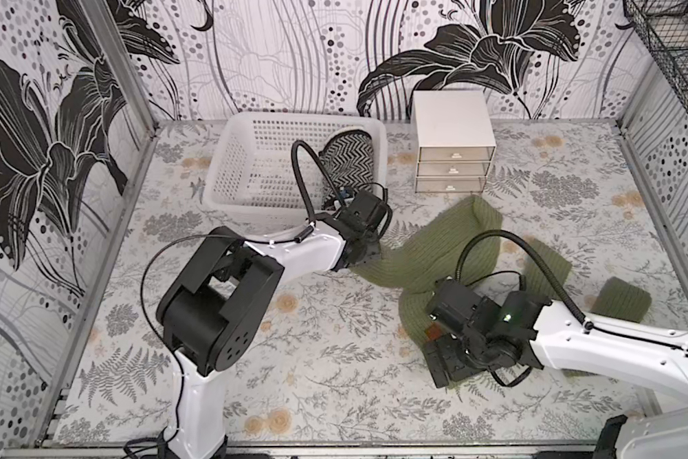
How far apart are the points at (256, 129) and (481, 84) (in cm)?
53.6
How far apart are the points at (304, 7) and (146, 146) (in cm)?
55.0
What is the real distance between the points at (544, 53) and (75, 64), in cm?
97.5
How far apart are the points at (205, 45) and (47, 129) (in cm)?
36.6
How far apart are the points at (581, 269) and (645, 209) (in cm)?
23.3
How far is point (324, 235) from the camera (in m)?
0.68
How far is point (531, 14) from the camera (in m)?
1.06
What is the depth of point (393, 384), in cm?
84.5
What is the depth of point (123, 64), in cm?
110.4
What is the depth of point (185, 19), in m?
1.05
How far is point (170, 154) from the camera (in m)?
1.18
